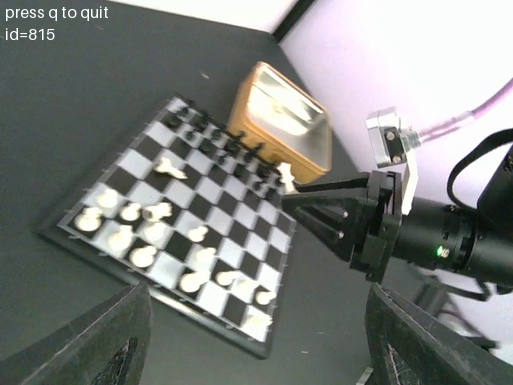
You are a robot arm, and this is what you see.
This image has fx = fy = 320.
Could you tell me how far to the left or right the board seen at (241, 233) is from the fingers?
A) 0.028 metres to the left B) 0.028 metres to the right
A)

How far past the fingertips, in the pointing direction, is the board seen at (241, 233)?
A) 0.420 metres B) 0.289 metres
B)

